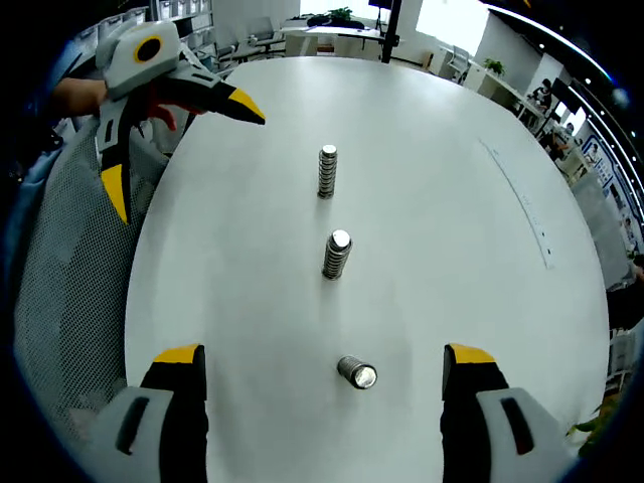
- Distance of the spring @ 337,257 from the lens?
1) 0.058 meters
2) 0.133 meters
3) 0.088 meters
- 2)
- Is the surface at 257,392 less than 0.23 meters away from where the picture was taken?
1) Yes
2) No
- 1)
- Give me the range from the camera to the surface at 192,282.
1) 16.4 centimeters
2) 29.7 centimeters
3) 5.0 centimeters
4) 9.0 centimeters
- 1)
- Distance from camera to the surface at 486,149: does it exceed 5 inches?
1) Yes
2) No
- 1)
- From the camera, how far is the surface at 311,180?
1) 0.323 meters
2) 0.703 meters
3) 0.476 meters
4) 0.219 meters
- 4)
